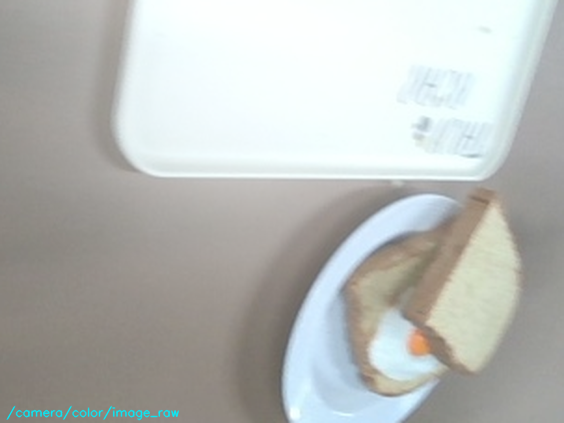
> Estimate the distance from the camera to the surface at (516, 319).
The depth is 78.2 cm.
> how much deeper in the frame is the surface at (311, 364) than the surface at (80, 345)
About 11.3 cm.
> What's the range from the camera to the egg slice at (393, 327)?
Its depth is about 55.7 cm.
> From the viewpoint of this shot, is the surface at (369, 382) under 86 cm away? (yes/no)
Yes.
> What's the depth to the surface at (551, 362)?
Around 88.9 cm.
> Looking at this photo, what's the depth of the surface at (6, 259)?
I'd estimate 36.9 cm.
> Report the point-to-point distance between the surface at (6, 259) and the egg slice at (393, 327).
About 30.3 cm.
